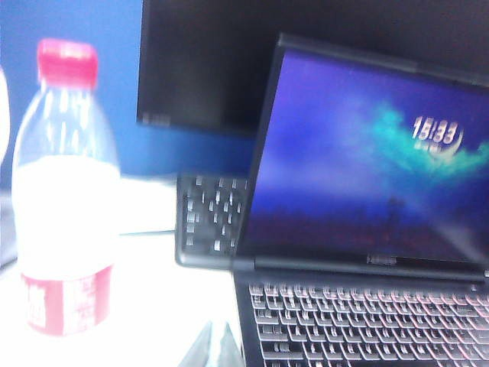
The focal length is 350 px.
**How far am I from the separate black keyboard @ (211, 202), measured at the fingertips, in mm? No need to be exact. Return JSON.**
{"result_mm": 369}

